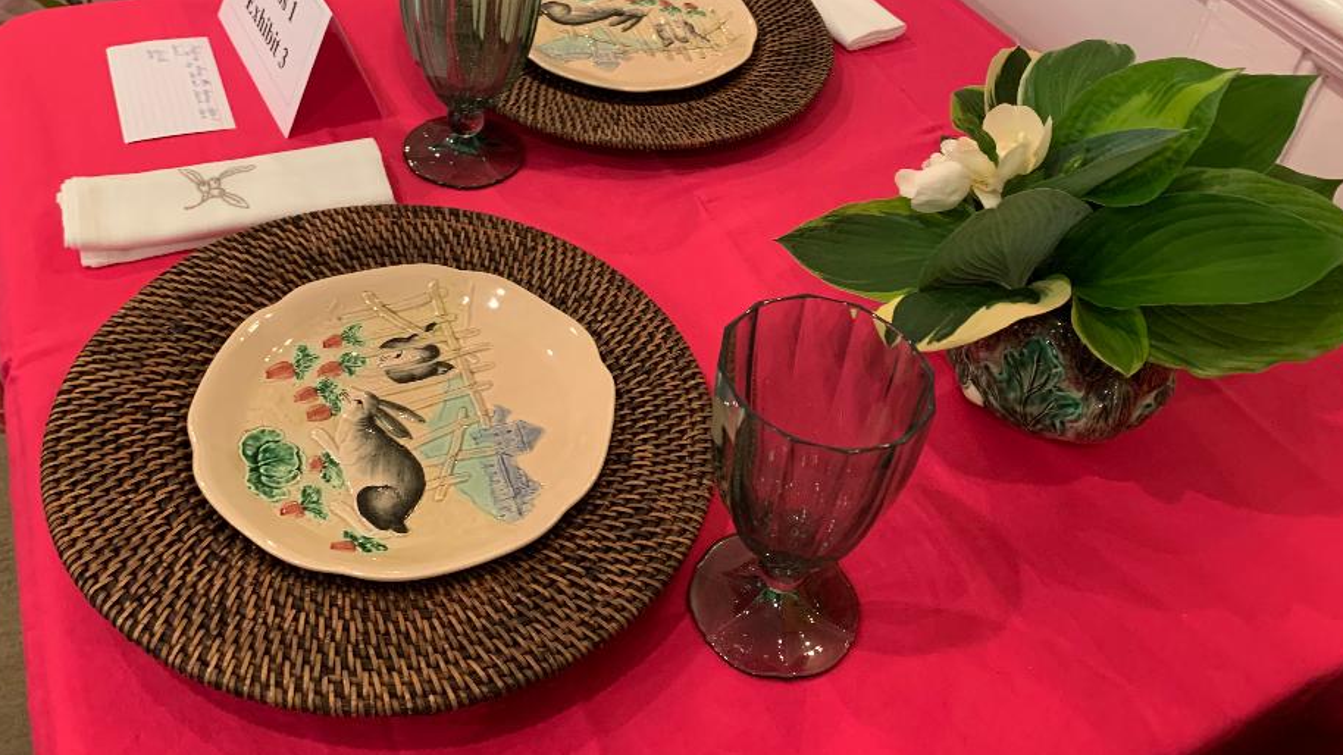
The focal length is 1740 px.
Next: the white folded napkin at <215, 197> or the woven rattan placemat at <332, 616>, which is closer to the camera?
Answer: woven rattan placemat
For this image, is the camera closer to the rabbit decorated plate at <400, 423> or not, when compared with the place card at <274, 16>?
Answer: yes
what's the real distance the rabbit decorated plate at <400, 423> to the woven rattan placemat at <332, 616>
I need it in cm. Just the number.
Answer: 13.9
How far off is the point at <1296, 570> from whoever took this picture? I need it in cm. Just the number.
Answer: 101.8
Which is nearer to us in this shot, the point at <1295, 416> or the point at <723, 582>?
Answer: point at <723, 582>
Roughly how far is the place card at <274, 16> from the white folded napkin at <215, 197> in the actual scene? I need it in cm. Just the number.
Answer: 17.3
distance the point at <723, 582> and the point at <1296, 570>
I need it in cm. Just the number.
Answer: 34.1
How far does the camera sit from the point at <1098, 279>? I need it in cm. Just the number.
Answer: 101.2
